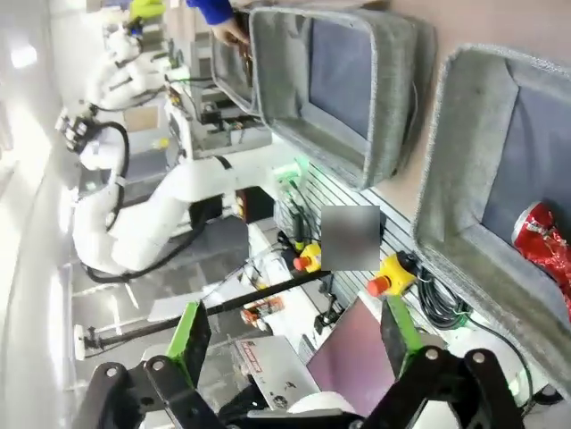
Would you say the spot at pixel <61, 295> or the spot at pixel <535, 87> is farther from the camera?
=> the spot at pixel <61, 295>
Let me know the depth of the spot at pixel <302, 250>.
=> 1.098m
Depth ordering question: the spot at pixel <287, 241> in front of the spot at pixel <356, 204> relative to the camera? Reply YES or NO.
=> NO
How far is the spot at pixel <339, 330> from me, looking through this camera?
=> 0.844m
